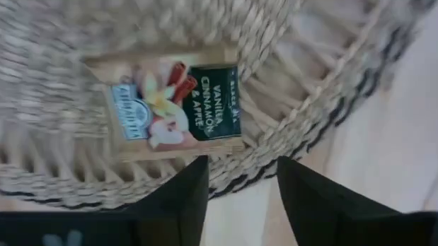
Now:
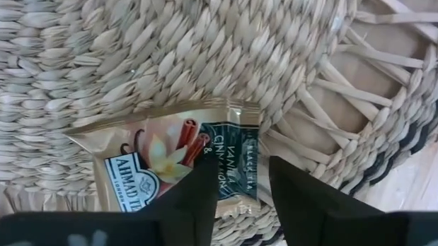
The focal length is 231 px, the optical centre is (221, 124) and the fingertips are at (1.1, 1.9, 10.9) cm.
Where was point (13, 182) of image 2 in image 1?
[38, 124]
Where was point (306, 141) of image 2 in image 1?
[281, 89]
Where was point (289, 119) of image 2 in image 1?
[266, 69]
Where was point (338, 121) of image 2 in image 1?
[305, 70]
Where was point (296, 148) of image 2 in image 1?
[273, 96]
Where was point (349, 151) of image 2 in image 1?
[316, 96]
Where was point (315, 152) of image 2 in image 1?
[289, 99]
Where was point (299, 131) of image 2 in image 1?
[276, 81]
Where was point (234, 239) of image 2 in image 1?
[223, 179]
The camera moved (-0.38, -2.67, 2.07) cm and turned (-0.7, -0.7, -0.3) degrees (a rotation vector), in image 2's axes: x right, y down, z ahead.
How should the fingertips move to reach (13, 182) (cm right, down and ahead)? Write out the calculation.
Match in image 1: (38, 124)
Lens distortion: small
With the camera's turn undone = (38, 124) rotated by (0.7, 0.7, 0.3) degrees = (43, 120)
Shift in y = 120 - 182 = -62 px
Pixels from centre = 120 - 124 = -4 px
Depth = (focal length * move down - pixels from centre * move ahead) / shift = (231 * (-2.67) - (-4) * 2.07) / (-62) = (-616.77 - (-8.28)) / (-62) = -608.49 / (-62) = 9.8 cm
Right of the camera ≈ -9.0 cm
Down from the camera ≈ 2.5 cm
Offset = (right, down, depth) - fingertips = (-9.0, 2.5, 9.8) - (1.1, 1.9, 10.9) = (-10.1, 0.6, -1.1) cm
If I closed now, would that point be between the fingertips? no
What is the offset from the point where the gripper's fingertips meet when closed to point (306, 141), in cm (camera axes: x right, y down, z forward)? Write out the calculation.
Match in image 1: (281, 89)
Lens distortion: small
With the camera's turn undone = (281, 89) rotated by (0.7, 0.7, 0.3) degrees = (284, 86)
Shift in y = 86 - 141 = -55 px
Pixels from centre = 86 - 124 = -38 px
Depth = (focal length * move down - pixels from centre * move ahead) / shift = (231 * (-2.67) - (-38) * 2.07) / (-55) = (-616.77 - (-78.66)) / (-55) = -538.11 / (-55) = 9.8 cm
Right of the camera = (x - centre x) * depth / focal length = (306 - 221) * 9.8 / 231 = 3.6 cm
Down from the camera = (y - centre y) * depth / focal length = (141 - 124) * 9.8 / 231 = 0.7 cm
Offset = (right, down, depth) - fingertips = (3.6, 0.7, 9.8) - (1.1, 1.9, 10.9) = (2.5, -1.2, -1.1) cm
If I closed now, would that point be between the fingertips? maybe
